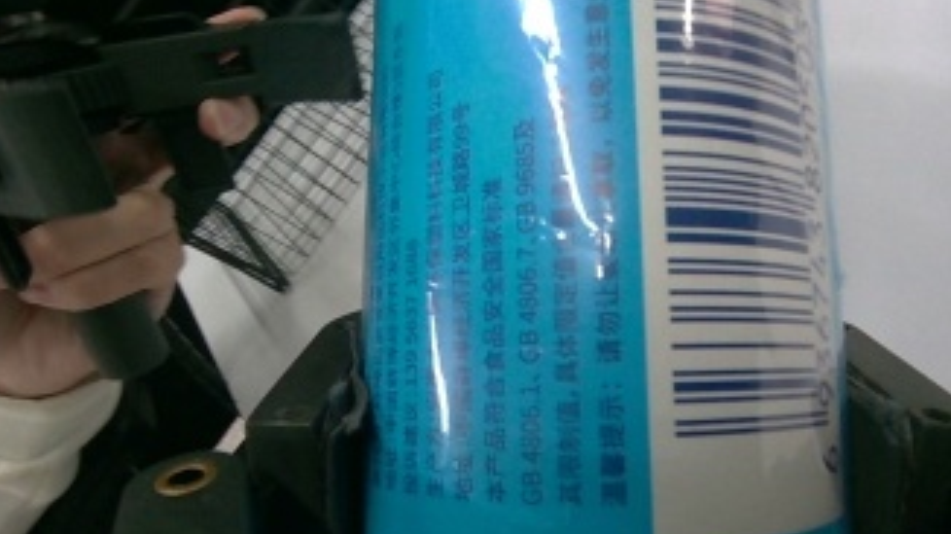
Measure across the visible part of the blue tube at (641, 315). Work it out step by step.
Actual span ~ 5.4 cm
Edge pixels: (369, 315), (838, 315)
Span in pixels = 838 - 369 = 469 px
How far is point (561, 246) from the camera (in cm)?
6.3
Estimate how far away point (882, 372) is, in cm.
7.8
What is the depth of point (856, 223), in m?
0.179
